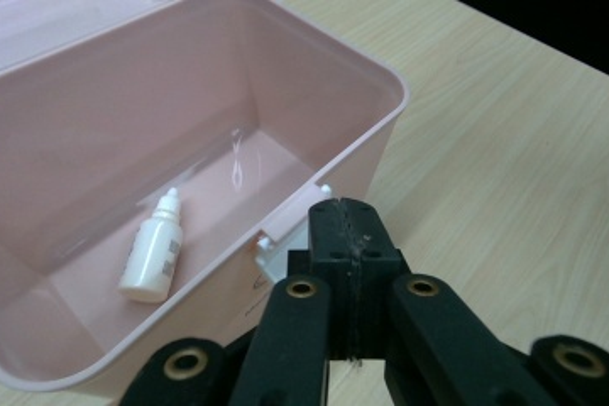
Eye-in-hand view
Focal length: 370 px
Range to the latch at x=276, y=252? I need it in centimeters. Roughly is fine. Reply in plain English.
The latch at x=276, y=252 appears at a camera distance of 14cm.
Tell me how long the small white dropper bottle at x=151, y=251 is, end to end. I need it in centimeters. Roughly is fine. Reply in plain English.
Along its longest axis, the small white dropper bottle at x=151, y=251 measures 8cm.
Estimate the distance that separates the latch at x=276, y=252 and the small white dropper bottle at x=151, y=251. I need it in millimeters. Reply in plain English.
Taking depth into account, the latch at x=276, y=252 and the small white dropper bottle at x=151, y=251 are 134mm apart.
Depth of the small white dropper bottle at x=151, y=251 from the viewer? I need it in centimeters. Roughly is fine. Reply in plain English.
The small white dropper bottle at x=151, y=251 is at a depth of 24cm.
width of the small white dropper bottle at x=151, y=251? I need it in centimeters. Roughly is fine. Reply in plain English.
The small white dropper bottle at x=151, y=251 is roughly 3cm across.
